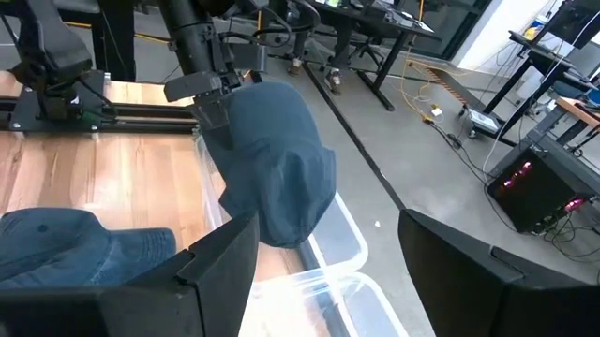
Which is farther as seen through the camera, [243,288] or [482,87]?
[482,87]

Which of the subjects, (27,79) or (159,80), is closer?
(27,79)

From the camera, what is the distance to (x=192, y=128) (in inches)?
25.51

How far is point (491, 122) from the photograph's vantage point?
3.304 meters

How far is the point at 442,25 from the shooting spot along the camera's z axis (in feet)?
14.982

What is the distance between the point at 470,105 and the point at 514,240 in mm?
2112

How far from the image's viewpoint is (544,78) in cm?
276.6

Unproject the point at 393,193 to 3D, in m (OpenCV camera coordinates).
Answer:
(0.615, 0.171, 2.143)

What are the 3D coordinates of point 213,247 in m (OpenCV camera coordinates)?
(-0.023, 0.019, 0.074)

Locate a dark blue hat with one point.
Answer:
(277,168)

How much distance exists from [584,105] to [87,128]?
306.5 cm

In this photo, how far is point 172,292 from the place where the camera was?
53 millimetres

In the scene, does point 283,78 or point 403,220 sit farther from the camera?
point 283,78

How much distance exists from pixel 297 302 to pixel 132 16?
89.3 centimetres

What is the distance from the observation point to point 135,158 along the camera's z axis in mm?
556

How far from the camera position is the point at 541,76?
9.917 ft

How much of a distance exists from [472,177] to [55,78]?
2.890 meters

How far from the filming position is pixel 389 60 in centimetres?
305.3
